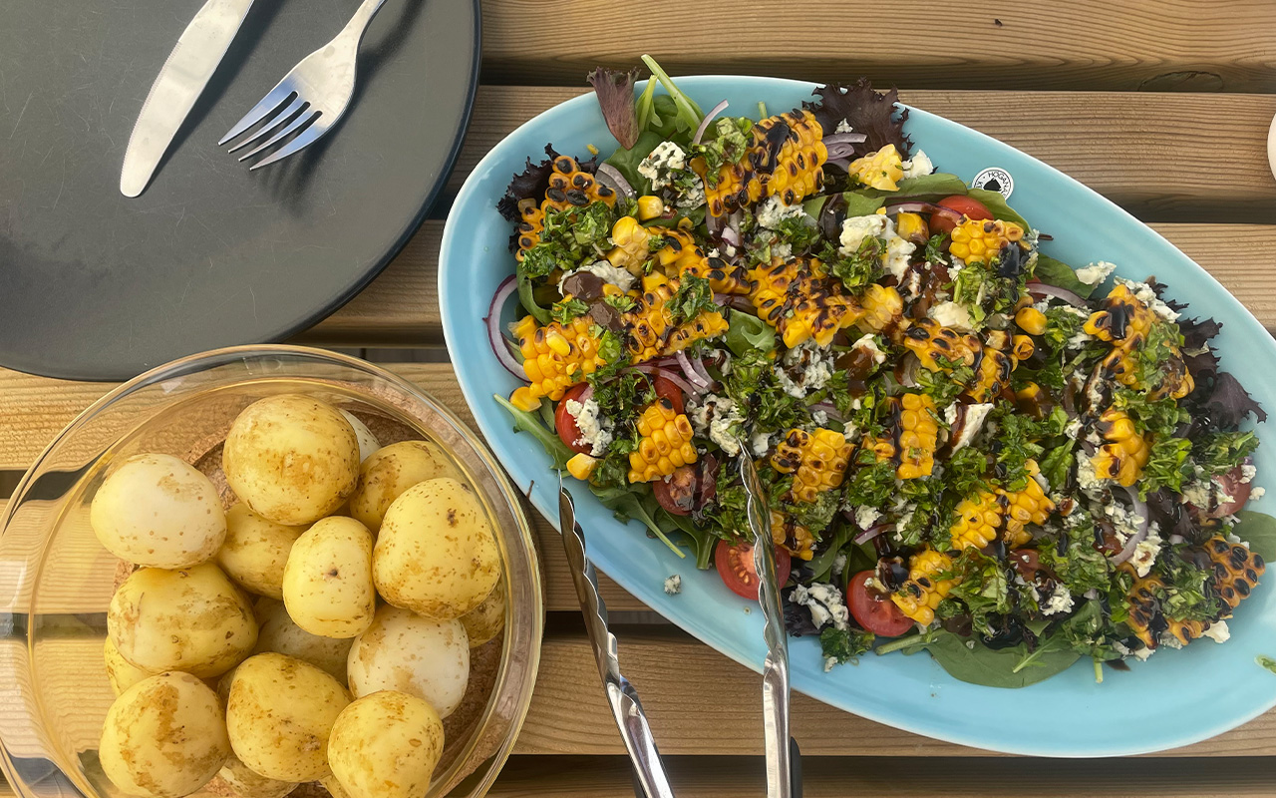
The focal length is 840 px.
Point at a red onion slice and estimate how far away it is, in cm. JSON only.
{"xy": [496, 332], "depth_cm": 40.2}
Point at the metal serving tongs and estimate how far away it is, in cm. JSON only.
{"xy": [775, 646], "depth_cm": 35.4}
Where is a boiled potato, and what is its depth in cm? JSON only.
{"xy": [181, 620], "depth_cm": 30.9}
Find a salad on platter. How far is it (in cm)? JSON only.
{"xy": [875, 388], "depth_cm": 41.2}
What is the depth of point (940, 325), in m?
0.41
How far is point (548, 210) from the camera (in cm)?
39.5
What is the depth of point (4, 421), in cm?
43.0
